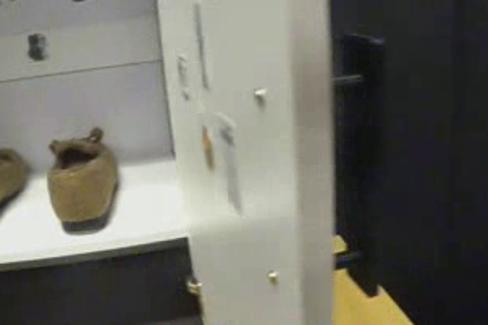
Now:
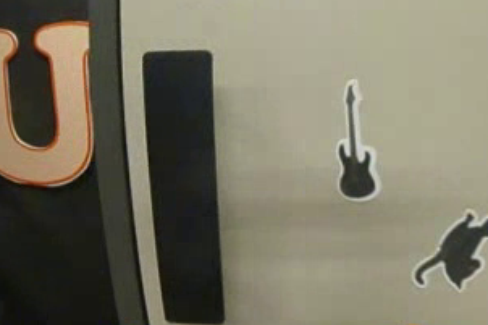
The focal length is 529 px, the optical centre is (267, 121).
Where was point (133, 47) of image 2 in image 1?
moved
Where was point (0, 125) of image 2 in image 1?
out of view
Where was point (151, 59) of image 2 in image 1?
moved
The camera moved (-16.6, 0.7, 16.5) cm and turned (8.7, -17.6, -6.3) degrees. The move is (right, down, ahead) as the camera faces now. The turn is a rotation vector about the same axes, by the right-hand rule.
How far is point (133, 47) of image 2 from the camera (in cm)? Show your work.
Match in image 1: it moved, so can't triangulate
Depth by eye ≈ 22.6 cm
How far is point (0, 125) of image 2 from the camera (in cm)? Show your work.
Match in image 1: out of view, so can't triangulate
Depth by eye ≈ 76.8 cm
